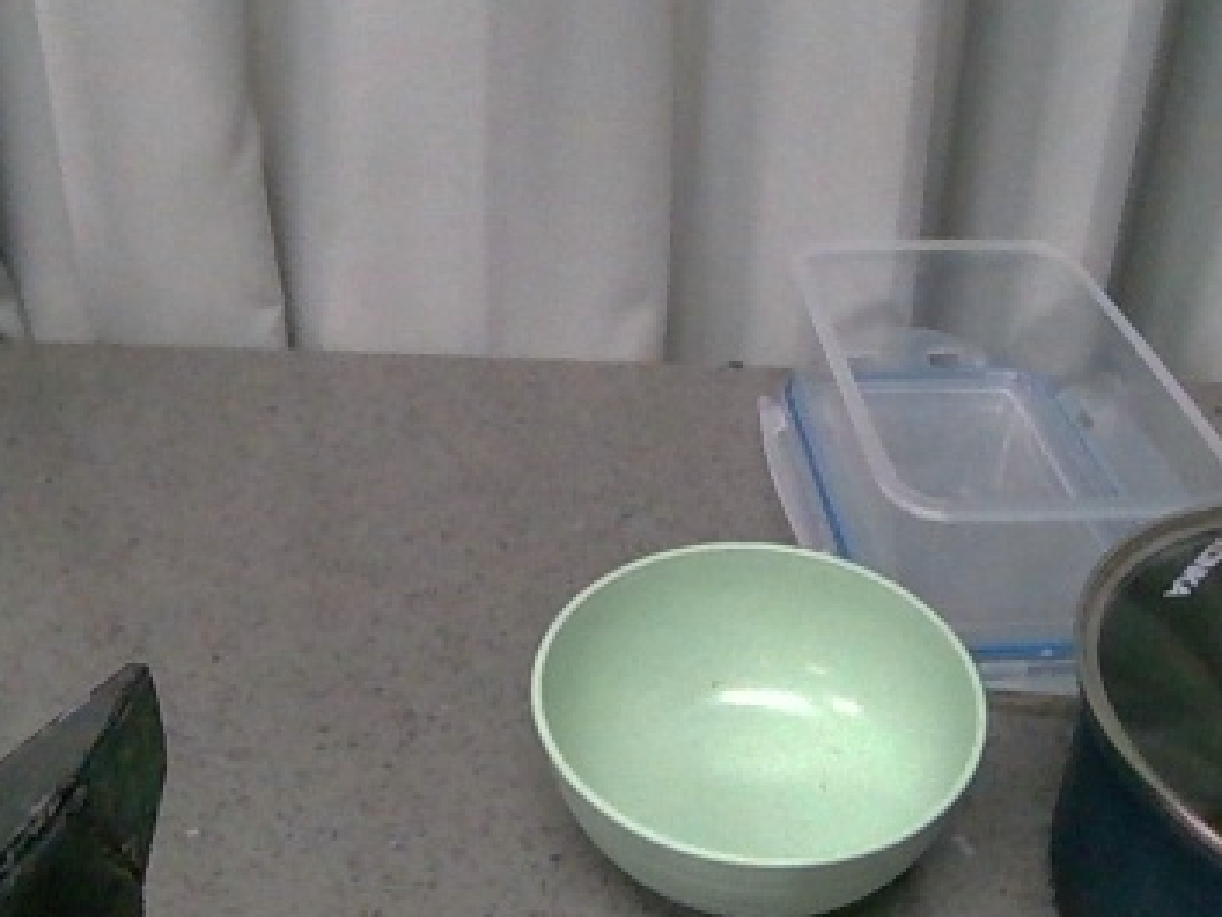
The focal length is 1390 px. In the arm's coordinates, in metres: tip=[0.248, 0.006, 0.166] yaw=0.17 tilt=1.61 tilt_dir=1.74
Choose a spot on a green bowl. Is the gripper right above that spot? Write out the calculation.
Green bowl: pixel (762, 727)
Going straight down, the gripper lands: below the image
Gap right in the image ≈ 0.046 m
Gap up in the image ≈ 0.285 m
Image right, in the arm's axes = (cos(yaw), sin(yaw)) = (cos(0.17), sin(0.17)) = (0.986, 0.169)
Image up, in the arm's axes = (-sin(yaw), cos(yaw)) = (-0.169, 0.986)
Move = gap right × image right + gap up × image up = 0.046 × (0.986, 0.169) + 0.285 × (-0.169, 0.986) = (-0.003, 0.289) m
New position = tip + move = (0.248, 0.006) + (-0.003, 0.289) = (0.245, 0.295) m
Distance to move = √((-0.003)² + 0.289²) = 0.289 m
Lined up (within 0.02 m)? 0.289 ≥ 0.02, so no
